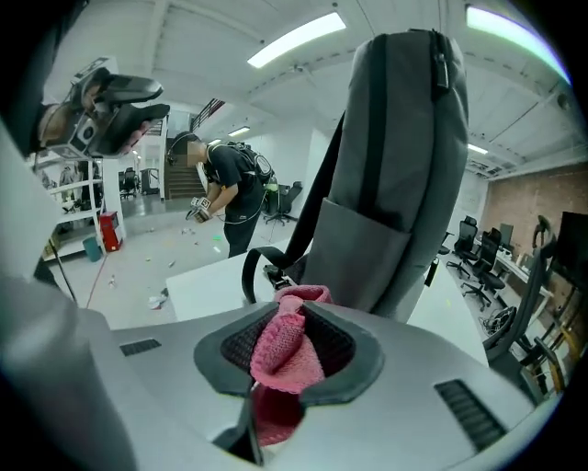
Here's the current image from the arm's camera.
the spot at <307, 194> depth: 345 cm
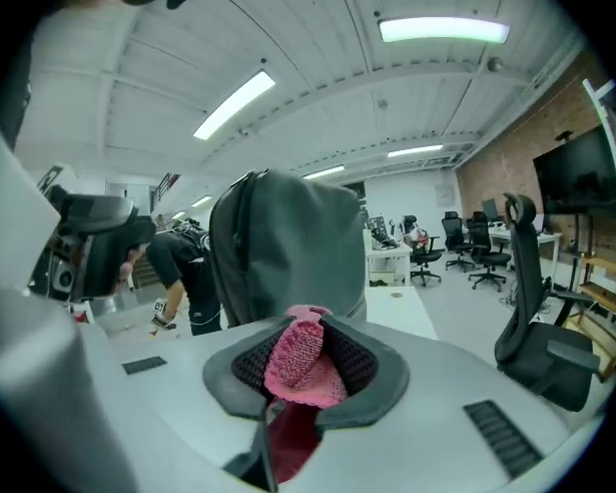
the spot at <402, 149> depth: 253 cm
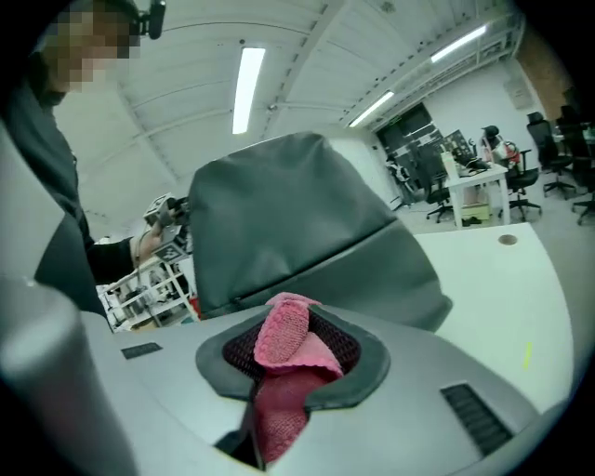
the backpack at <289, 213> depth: 19 cm
